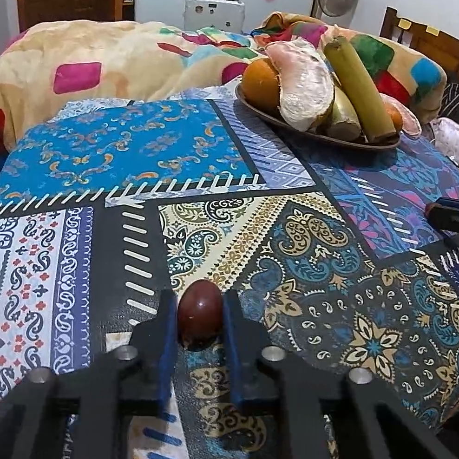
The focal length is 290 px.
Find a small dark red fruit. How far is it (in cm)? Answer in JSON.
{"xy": [199, 312], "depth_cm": 11.2}
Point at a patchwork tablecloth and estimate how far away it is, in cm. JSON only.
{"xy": [107, 169], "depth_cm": 20.3}
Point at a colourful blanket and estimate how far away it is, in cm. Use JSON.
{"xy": [117, 62], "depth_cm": 46.5}
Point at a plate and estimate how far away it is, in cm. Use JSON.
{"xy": [293, 126], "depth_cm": 21.7}
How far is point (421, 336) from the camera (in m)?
0.11
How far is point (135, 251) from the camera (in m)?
0.15
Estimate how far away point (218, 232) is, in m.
0.16
